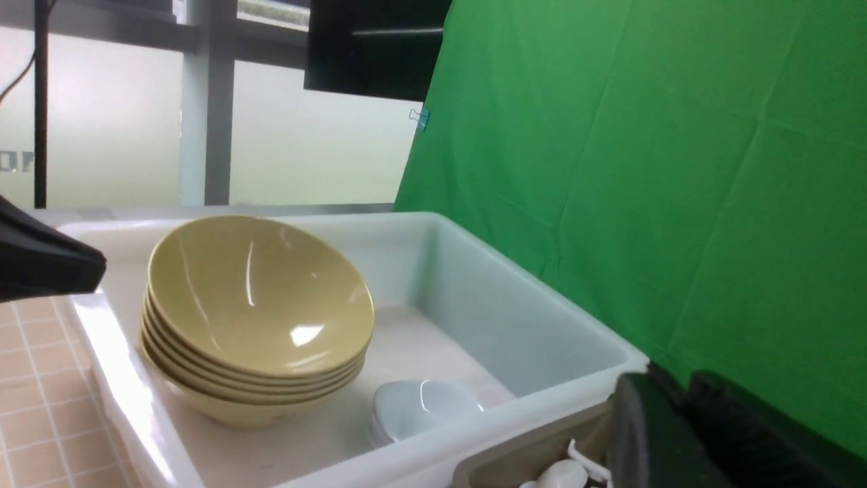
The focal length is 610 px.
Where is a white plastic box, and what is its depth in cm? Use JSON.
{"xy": [477, 327], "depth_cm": 86.1}
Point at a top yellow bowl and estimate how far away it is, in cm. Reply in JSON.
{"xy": [263, 300], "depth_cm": 66.5}
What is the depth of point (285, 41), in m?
1.773
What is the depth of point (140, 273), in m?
0.664
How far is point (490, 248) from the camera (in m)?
0.862
